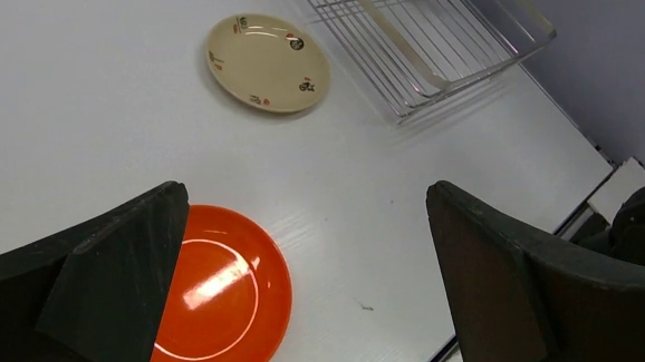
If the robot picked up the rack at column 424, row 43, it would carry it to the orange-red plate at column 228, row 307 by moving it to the left in the frame.
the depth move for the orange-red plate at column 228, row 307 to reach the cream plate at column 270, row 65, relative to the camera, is farther
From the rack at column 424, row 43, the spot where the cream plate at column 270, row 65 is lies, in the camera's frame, 9 inches left, 2 inches down and 6 inches back.
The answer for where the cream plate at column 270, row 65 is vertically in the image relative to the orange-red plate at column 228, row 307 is up.
